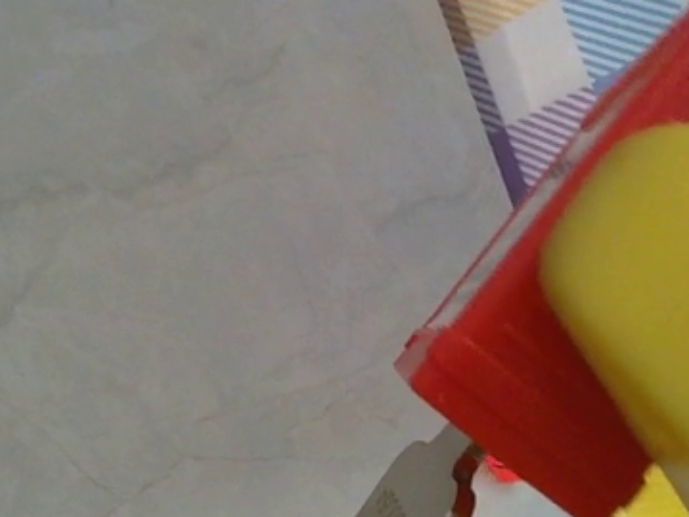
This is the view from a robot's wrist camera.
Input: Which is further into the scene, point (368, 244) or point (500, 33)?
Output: point (500, 33)
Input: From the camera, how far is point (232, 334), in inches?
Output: about 13.7 inches
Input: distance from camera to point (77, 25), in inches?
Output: about 13.6 inches
